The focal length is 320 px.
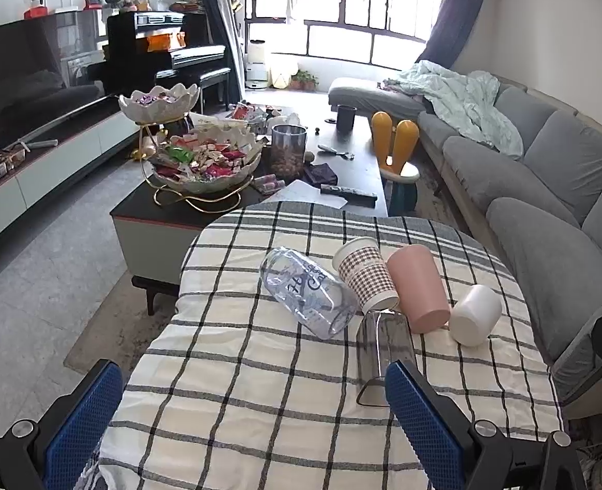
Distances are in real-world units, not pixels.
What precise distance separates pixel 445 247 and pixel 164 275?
2.271 ft

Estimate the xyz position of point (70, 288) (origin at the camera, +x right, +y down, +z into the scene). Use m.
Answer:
(-0.886, 0.157, 0.985)

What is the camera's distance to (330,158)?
1.071 m

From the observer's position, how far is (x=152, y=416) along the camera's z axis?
265 millimetres

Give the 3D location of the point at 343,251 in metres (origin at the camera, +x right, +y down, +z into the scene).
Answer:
(0.058, 0.008, 0.428)

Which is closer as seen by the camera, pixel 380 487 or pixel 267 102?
pixel 380 487

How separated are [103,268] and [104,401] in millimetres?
1254

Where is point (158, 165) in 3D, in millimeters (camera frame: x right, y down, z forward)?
(-336, -199, 696)

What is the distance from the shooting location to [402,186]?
1.487 metres

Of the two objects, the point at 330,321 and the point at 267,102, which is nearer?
the point at 330,321

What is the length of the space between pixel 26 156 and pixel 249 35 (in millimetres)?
3985

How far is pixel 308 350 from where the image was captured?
1.184ft

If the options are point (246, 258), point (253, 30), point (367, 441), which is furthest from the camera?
point (253, 30)

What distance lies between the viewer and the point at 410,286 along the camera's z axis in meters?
0.399

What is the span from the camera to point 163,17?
6.671ft

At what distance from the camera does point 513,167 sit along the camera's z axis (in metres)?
1.383

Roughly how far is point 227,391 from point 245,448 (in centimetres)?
6.8

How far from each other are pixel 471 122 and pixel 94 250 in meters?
2.285

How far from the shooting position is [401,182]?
56.68 inches

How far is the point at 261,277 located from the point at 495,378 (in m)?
0.364

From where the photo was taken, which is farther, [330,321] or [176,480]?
[330,321]

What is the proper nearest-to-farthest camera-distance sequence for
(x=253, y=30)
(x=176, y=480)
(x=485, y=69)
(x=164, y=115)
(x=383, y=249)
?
1. (x=176, y=480)
2. (x=383, y=249)
3. (x=164, y=115)
4. (x=485, y=69)
5. (x=253, y=30)

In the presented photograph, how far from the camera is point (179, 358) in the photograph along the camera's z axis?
32.6 centimetres
